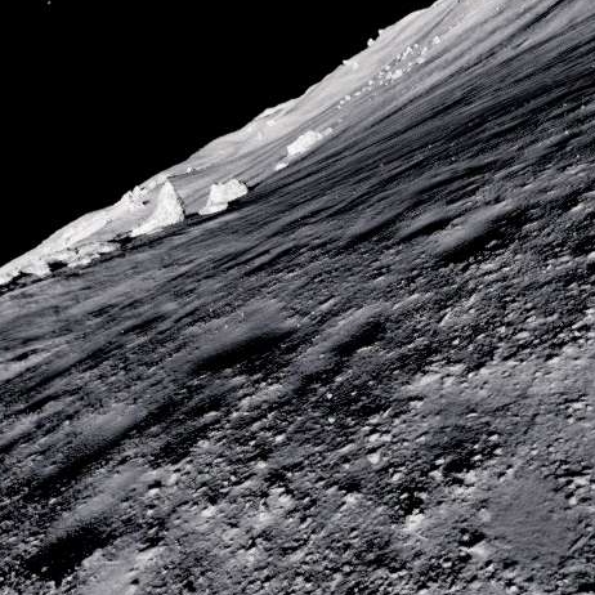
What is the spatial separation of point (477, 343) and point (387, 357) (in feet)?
2.00

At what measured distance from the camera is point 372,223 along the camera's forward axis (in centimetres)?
591

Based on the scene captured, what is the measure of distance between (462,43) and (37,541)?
94203 millimetres

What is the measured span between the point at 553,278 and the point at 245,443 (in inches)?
89.1

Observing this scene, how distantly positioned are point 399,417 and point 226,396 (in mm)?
1735

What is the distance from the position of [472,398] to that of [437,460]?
0.39 m

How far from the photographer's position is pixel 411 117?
28.9m

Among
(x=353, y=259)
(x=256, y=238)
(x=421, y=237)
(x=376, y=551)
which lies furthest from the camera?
(x=256, y=238)

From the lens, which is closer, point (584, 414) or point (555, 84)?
point (584, 414)

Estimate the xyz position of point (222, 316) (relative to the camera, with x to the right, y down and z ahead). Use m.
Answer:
(-0.97, 0.24, 5.58)

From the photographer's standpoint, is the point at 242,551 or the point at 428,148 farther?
the point at 428,148

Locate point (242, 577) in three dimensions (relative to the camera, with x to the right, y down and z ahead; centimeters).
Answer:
(-23, 123, 184)

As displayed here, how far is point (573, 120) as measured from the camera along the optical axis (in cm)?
561

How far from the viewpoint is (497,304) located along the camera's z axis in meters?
2.58

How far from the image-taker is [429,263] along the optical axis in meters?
3.68

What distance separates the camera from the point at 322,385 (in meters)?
2.84

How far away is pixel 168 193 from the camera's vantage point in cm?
2354

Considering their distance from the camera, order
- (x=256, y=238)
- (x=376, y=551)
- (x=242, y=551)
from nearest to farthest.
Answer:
(x=376, y=551)
(x=242, y=551)
(x=256, y=238)

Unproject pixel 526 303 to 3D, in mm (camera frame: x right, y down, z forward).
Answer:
(1430, 34, 2433)

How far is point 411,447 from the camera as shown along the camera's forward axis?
6.38ft

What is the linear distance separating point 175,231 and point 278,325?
17826 mm

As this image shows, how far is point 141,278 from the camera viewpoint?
12.2m

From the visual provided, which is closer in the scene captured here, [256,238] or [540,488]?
[540,488]
